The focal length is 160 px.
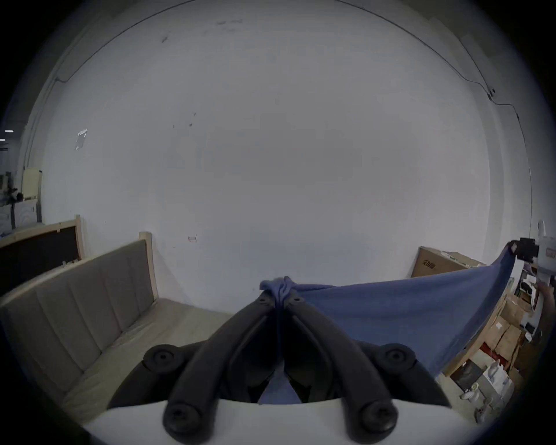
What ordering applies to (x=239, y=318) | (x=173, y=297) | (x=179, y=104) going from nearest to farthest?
(x=239, y=318) → (x=179, y=104) → (x=173, y=297)

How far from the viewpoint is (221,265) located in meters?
0.735

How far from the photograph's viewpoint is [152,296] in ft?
2.254

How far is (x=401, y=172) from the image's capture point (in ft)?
2.194

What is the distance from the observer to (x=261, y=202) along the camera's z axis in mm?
693

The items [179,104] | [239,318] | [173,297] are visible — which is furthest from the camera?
[173,297]

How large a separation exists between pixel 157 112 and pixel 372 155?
114.3 centimetres

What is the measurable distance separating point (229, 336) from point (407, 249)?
1.015 m

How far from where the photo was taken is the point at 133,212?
685 millimetres

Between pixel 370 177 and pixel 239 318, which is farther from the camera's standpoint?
pixel 370 177

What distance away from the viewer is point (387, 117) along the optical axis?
61.9 cm

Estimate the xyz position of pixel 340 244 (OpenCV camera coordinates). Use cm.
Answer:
(28.6, 9.9, 72.6)

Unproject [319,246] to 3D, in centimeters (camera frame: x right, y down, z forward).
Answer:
(18.5, 10.3, 72.5)

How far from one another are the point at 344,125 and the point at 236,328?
828mm

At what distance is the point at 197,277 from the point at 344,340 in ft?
2.791

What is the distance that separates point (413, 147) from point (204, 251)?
1229 mm

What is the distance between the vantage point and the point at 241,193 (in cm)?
68.6

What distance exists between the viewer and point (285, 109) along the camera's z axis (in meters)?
0.626

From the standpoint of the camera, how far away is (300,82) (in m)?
0.600

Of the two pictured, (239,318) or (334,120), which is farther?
(334,120)

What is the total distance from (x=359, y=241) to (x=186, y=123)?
3.333 ft

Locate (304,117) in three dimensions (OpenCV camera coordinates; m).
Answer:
(0.117, -0.471, 0.633)
